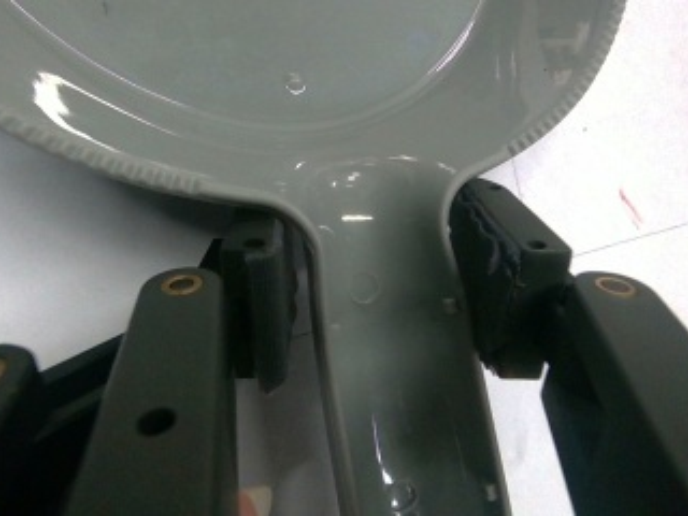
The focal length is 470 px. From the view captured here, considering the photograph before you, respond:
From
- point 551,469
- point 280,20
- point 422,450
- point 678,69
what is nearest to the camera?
point 422,450

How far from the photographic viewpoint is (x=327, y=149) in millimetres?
100

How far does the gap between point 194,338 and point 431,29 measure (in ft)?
0.33

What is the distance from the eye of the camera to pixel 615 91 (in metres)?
0.14

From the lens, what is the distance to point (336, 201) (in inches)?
3.66

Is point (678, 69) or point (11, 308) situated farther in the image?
point (678, 69)

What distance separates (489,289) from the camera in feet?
0.27

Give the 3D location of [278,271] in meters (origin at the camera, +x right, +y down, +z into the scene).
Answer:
(-0.011, 0.002, 0.075)

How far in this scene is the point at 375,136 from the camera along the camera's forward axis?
4.10 inches

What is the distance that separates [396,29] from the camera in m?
0.12

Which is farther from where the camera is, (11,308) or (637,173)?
(637,173)

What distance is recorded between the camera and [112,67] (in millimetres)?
92

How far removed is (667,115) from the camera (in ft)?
0.50

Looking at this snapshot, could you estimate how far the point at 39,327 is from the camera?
0.299 feet

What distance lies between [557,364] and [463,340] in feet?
0.06

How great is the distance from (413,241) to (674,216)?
0.358 feet

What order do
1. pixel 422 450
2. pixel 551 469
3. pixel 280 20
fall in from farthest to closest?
pixel 551 469, pixel 280 20, pixel 422 450

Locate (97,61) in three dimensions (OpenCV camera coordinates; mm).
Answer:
(-49, -39, 91)

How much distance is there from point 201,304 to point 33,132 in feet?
0.12

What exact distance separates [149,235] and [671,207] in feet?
0.51

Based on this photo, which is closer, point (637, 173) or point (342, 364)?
point (342, 364)

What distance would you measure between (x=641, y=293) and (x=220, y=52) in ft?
0.31

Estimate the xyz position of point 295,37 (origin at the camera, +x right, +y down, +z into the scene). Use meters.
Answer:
(-0.011, -0.051, 0.106)
